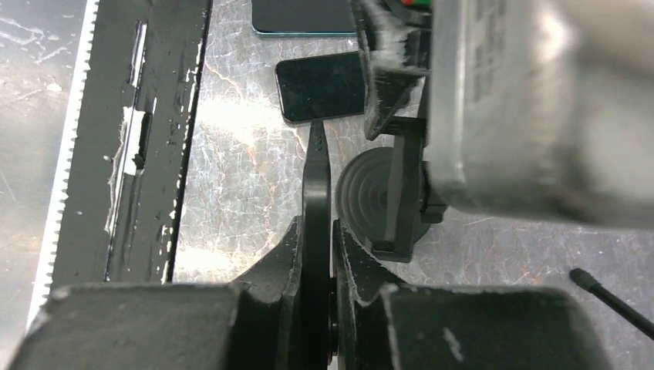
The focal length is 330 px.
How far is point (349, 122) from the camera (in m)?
0.38
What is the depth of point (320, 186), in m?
0.09
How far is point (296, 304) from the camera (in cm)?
6.8
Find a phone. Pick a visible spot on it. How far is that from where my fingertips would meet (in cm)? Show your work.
Where the fingertips would meet: pixel (321, 223), depth ≈ 15.0 cm
Phone: pixel (321, 85), depth ≈ 37.0 cm
Forward = object depth - fingertip depth = 37.0 - 15.0 = 22.0 cm
Right of the fingertips ≈ -0.3 cm
Down from the fingertips ≈ -12.9 cm
Total distance = sqrt(forward^2 + right^2 + down^2) = sqrt(22.0^2 + (-0.3)^2 + (-12.9)^2) = 25.5 cm
